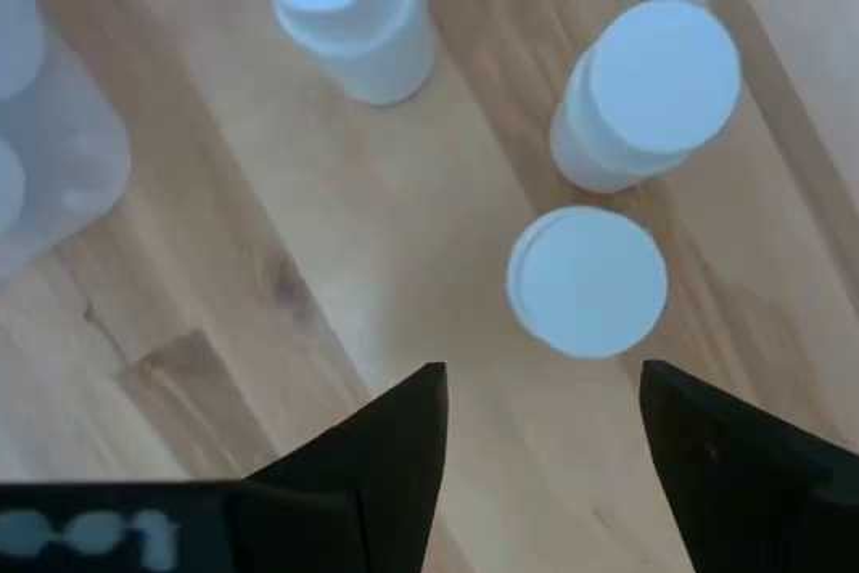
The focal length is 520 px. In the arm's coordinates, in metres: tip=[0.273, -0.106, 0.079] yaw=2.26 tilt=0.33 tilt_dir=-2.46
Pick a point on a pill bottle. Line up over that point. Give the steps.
Pill bottle: pixel (587, 280)
Where the gripper would land: (529, 341)
Offset right in the image ≈ 0.010 m
Offset up in the image ≈ 0.022 m
Image right, in the arm's axes = (cos(yaw), sin(yaw)) = (cos(2.26), sin(2.26)) = (-0.636, 0.772)
Image up, in the arm's axes = (-sin(yaw), cos(yaw)) = (-0.772, -0.636)
Move = offset right × image right + offset up × image up = 0.010 × (-0.636, 0.772) + 0.022 × (-0.772, -0.636) = (-0.023, -0.006) m
Target = tip + move = (0.273, -0.106) + (-0.023, -0.006) = (0.250, -0.112) m
Length of the move = √((-0.023)² + (-0.006)²) = 0.024 m
Lined up before moving (within 0.02 m)? 0.024 ≥ 0.02, so no
